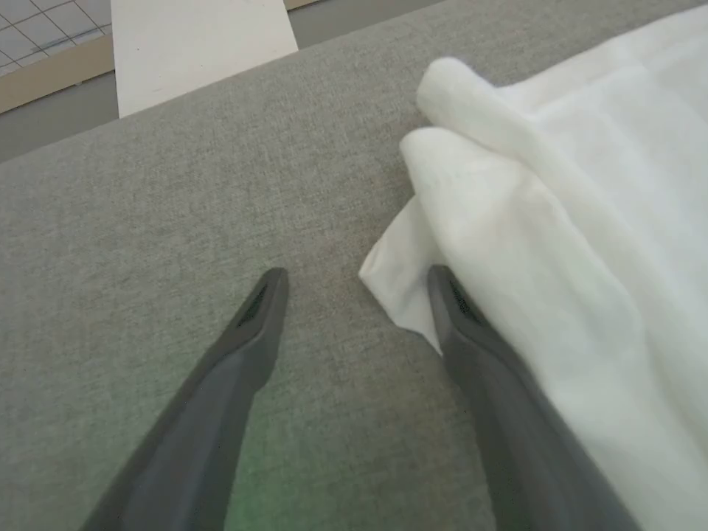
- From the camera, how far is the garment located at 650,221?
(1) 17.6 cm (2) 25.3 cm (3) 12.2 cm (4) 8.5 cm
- (4)
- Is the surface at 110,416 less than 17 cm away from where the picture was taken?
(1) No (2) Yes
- (2)
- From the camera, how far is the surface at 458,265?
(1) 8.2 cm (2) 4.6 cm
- (1)
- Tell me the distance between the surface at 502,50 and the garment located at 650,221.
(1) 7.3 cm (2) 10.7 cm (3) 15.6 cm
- (1)
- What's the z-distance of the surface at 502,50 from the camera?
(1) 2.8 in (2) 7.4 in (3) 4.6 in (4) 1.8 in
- (3)
